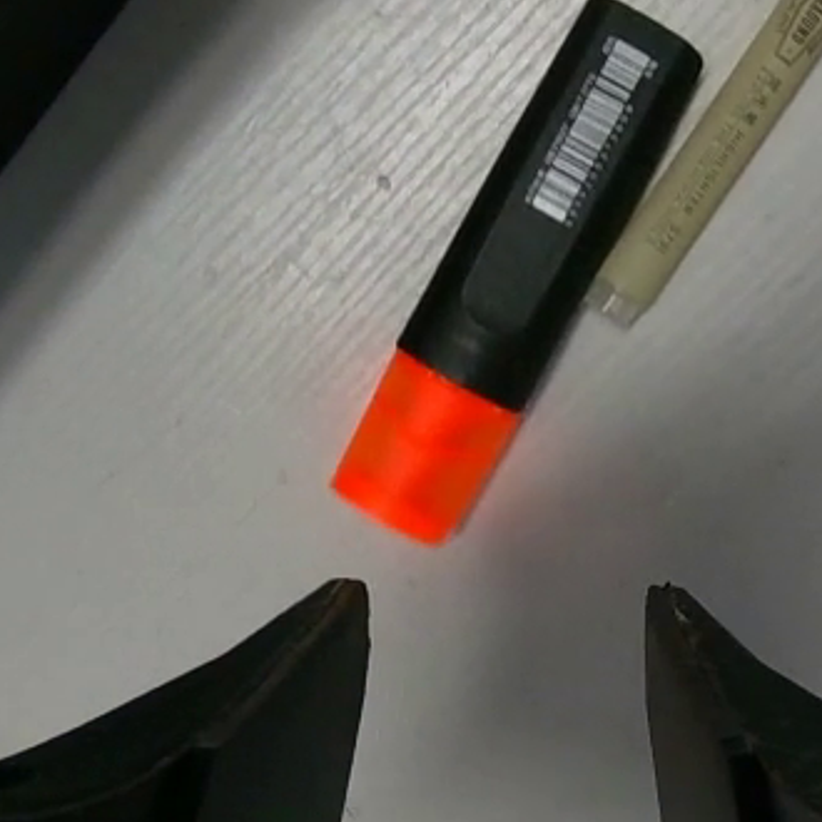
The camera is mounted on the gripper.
Q: Depth estimate for the marker located at <546, 215>, please. Answer in mm. A rough figure will do.
A: That's 177 mm.
Q: Measure the marker located at <546, 215> for me, longest side. Answer in mm. A rough figure will do.
A: Around 103 mm long.
Q: how wide would u say the marker located at <546, 215> is
Answer in mm. A rough figure will do.
A: It measures about 26 mm.
